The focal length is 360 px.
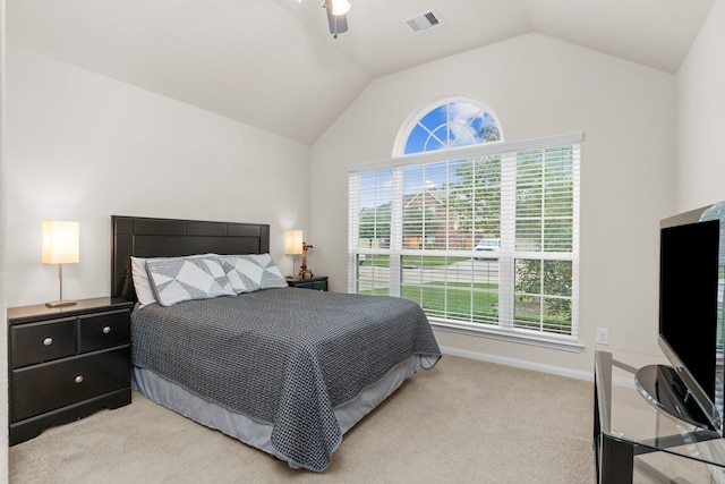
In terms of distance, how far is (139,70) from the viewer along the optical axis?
2953 millimetres

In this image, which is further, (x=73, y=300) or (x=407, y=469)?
(x=73, y=300)

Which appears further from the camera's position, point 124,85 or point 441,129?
point 441,129

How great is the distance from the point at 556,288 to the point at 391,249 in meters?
1.71

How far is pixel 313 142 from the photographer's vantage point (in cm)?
476

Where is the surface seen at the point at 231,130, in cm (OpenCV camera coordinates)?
(-139, -118, 386)

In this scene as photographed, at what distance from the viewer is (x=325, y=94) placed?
13.4 feet

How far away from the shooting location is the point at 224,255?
3617 mm

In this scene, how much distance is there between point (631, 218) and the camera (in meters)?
2.86

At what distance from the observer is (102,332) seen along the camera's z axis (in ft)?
7.95

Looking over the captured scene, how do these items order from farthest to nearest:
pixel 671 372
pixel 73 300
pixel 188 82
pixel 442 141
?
1. pixel 442 141
2. pixel 188 82
3. pixel 73 300
4. pixel 671 372

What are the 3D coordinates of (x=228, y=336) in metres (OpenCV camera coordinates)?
(-0.77, 0.54, 2.08)

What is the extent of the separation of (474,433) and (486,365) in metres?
1.28

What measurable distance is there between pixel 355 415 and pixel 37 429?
72.4 inches

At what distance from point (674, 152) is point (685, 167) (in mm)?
343

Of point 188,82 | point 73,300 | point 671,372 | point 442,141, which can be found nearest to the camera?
point 671,372

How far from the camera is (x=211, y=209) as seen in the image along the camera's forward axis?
3695mm

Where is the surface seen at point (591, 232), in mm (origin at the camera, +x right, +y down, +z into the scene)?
(1902, -75, 3010)

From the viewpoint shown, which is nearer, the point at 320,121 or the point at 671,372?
the point at 671,372

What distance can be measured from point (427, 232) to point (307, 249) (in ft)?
5.44

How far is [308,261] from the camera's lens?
4832mm

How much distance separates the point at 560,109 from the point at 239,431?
343cm

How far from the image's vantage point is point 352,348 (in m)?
2.12
